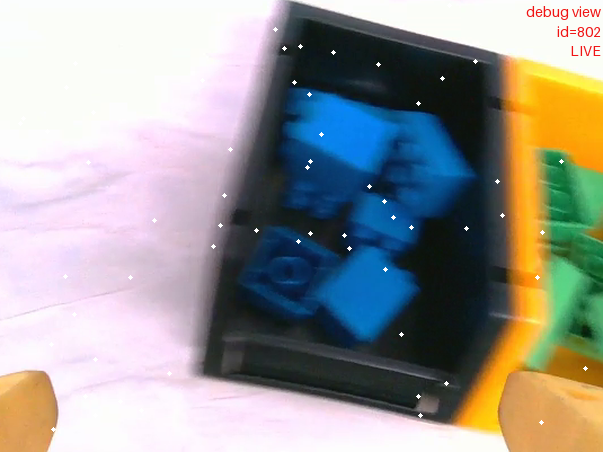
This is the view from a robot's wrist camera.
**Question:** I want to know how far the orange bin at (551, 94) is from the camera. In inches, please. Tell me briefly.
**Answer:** Approximately 9.5 inches.

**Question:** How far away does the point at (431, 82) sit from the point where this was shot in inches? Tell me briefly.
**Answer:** It's roughly 9.8 inches from the lens.

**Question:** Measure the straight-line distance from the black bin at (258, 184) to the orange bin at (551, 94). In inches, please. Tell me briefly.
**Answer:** Best guess: 6.7 inches.

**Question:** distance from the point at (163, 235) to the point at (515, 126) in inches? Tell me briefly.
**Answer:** Around 7.4 inches.

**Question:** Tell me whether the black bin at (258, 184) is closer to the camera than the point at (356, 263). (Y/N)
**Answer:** Y

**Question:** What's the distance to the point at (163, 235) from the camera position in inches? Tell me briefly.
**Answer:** Roughly 9.6 inches from the viewpoint.

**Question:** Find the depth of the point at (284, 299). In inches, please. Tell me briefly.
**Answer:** The depth is 7.9 inches.

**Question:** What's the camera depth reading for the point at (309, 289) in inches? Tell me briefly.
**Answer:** 8.2 inches from the camera.

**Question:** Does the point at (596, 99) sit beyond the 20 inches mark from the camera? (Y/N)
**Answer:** N

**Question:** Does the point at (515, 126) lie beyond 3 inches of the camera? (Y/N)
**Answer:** Y

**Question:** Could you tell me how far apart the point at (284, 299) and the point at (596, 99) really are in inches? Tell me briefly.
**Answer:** Straight line: 7.7 inches.

